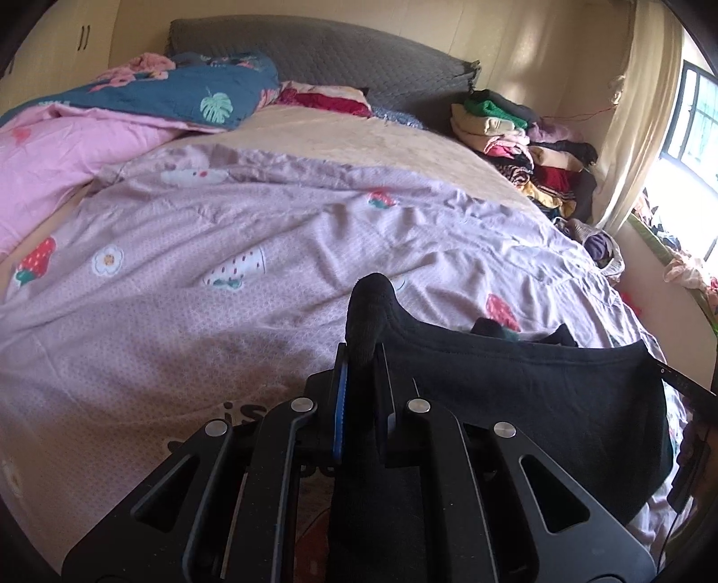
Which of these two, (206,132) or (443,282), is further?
(206,132)

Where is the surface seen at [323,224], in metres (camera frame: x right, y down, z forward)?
(-0.039, -0.069, 0.303)

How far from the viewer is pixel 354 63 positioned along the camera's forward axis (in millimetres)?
1237

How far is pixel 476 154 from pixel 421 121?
0.433 m

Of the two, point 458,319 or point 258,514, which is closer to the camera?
point 258,514

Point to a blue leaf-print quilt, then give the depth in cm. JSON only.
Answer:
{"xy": [179, 93], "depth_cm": 42.7}

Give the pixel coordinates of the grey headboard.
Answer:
(313, 49)

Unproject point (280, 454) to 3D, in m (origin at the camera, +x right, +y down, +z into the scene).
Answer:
(-0.019, 0.040, 0.056)

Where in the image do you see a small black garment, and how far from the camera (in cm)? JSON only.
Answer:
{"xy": [515, 385], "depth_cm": 16.3}

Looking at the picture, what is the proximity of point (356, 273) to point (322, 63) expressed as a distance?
161.9cm

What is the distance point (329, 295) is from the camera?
0.234m

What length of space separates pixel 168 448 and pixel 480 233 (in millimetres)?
483

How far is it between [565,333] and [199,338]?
356mm

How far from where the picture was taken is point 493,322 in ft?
0.735

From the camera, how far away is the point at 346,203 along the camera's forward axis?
356 millimetres

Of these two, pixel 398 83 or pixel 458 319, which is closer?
pixel 458 319

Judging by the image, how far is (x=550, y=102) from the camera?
4.884 feet

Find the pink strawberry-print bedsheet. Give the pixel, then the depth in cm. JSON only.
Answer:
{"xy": [224, 278], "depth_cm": 20.9}

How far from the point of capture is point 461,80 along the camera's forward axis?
1319 mm

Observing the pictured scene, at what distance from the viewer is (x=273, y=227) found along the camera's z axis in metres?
0.284

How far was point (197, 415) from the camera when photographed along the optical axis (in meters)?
0.131
